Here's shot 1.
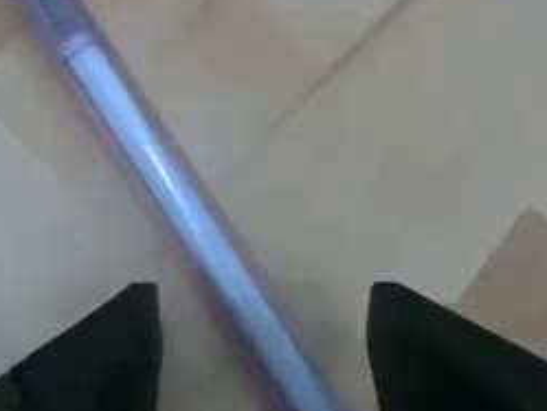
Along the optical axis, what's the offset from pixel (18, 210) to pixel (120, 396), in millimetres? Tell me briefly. My estimate is -32 millimeters.
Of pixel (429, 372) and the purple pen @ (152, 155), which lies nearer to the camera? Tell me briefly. Pixel (429, 372) is nearer the lens.
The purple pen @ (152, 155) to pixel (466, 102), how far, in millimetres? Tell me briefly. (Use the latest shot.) About 62 millimeters.
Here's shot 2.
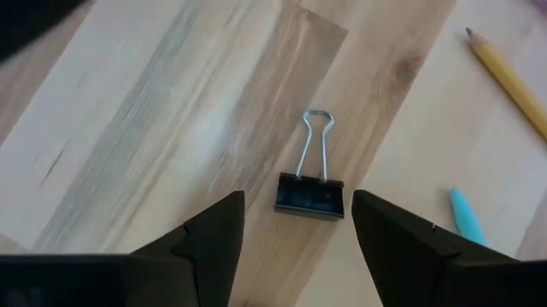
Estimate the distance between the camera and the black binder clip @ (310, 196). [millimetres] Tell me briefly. Depth: 141 millimeters.
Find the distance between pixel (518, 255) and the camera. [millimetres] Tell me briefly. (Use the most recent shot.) Around 143 millimeters.
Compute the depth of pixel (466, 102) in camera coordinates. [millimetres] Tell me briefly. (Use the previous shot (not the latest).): Roughly 138 millimeters.
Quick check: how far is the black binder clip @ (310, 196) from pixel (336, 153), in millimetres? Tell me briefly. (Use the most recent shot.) It comes to 26 millimeters.
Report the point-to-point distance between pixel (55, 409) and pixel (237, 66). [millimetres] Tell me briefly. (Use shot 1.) My estimate is 78 millimeters.
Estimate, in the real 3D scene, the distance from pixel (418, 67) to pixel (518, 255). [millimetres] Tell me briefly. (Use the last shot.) That's roughly 112 millimeters.
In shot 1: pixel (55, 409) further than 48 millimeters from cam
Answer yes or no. Yes.
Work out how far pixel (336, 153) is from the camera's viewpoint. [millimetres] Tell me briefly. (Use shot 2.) I'd say 146 millimeters.
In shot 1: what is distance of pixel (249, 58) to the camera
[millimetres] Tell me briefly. 129 millimeters.
